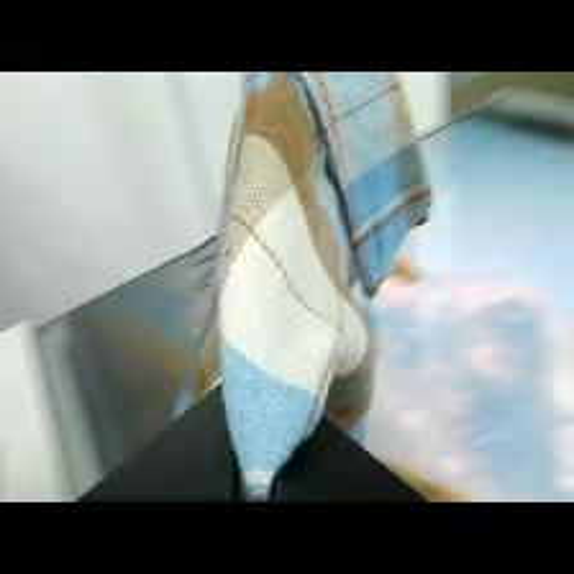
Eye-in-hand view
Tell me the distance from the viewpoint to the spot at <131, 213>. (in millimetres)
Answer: 1107 mm
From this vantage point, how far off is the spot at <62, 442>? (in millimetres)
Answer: 829 mm
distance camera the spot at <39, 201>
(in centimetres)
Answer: 103.4 cm
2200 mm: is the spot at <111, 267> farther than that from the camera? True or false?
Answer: False
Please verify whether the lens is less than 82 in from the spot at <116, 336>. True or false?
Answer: True
